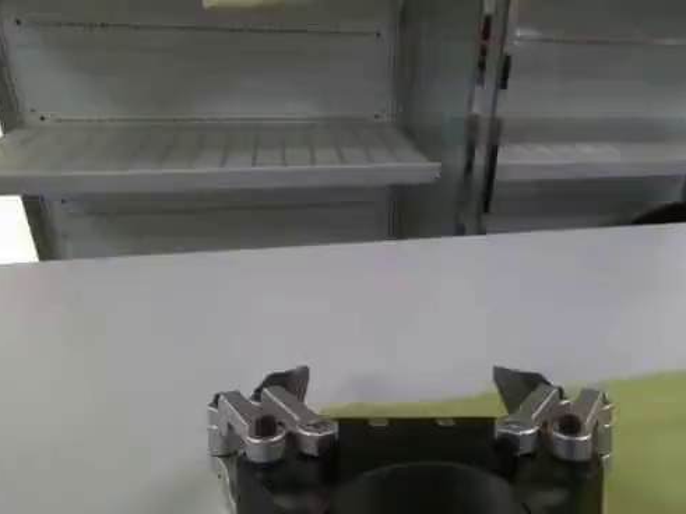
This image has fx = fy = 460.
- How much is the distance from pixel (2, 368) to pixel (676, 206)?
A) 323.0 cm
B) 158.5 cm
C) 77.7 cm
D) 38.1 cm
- B) 158.5 cm
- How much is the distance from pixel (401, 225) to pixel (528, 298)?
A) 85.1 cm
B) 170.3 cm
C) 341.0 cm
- A) 85.1 cm
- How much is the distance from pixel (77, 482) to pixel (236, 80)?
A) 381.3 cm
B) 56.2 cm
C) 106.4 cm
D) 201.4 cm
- C) 106.4 cm
